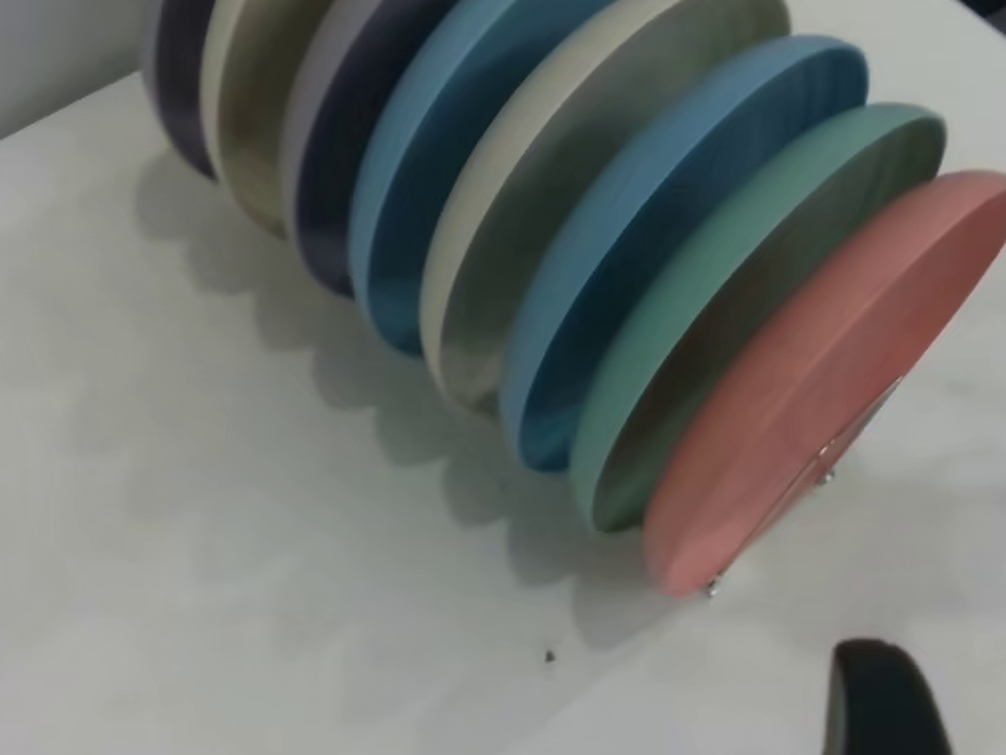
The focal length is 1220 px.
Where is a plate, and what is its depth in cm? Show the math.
Position in the image: (783, 86)
Endpoints: (503, 420), (816, 36)
Span in the image = sqrt((816 - 503)^2 + (420 - 36)^2) = 495 px
Actual span ≈ 16.5 cm
Distance = focal length * actual span / span in the image = 1220 * 16.5 / 495 = 40.7 cm
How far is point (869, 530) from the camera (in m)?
0.556
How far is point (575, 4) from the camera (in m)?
0.427
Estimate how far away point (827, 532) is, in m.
0.550
